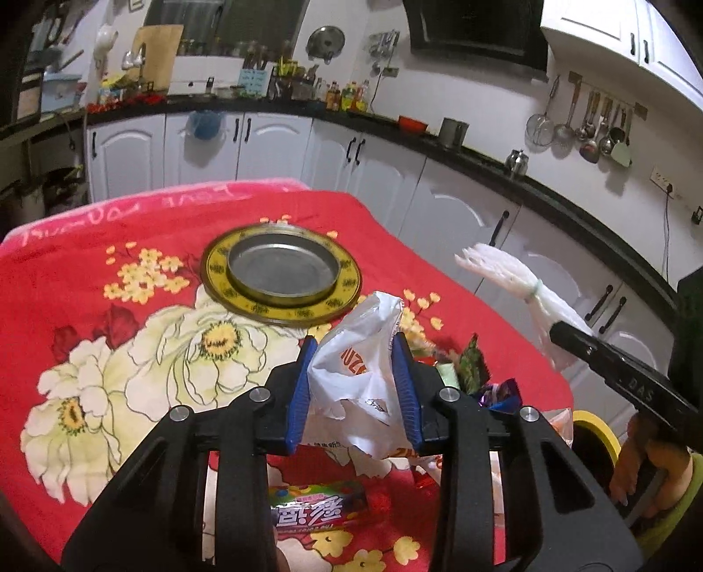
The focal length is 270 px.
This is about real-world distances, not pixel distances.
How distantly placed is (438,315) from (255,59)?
1.999 meters

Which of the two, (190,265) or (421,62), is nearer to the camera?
(190,265)

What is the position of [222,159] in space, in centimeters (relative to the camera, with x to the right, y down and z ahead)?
(-66.7, -62.2, 118.7)

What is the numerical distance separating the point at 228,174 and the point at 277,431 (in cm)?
148.4

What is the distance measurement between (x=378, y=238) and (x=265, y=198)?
222 millimetres

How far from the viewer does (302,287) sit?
309 mm

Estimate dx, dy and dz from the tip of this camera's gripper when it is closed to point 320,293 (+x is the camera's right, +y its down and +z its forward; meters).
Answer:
(-0.033, -0.021, 0.158)

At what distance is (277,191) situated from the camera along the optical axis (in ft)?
1.762

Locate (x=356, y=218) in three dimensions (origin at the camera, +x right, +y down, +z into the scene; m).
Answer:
(0.011, -0.115, 0.489)

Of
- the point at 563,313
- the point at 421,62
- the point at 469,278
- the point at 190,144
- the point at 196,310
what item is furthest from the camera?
the point at 421,62

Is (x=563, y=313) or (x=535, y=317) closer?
(x=563, y=313)

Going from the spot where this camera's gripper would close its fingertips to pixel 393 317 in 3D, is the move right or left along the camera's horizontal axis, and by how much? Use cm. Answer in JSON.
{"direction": "right", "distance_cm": 1.8}

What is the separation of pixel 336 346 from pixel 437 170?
92.8cm

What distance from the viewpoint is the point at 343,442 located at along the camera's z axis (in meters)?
0.092

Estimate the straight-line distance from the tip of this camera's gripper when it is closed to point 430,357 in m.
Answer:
0.102

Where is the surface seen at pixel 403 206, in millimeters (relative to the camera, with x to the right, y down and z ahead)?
(207, -292, 1031)

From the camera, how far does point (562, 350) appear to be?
0.517 feet

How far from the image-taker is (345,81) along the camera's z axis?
1725 mm

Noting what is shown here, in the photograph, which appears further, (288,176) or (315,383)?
(288,176)

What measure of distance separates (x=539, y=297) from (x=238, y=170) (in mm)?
1471

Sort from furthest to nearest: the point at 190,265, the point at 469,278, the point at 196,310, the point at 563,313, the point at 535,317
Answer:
the point at 469,278 > the point at 190,265 > the point at 196,310 > the point at 535,317 > the point at 563,313

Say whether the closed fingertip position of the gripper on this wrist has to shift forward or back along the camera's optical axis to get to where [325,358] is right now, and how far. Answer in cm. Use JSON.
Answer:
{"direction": "back", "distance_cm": 3.0}

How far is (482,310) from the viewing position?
0.371 meters

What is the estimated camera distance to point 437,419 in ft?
0.218

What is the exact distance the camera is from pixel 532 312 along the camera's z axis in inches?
7.32

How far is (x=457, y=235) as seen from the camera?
873mm

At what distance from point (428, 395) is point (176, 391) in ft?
0.604
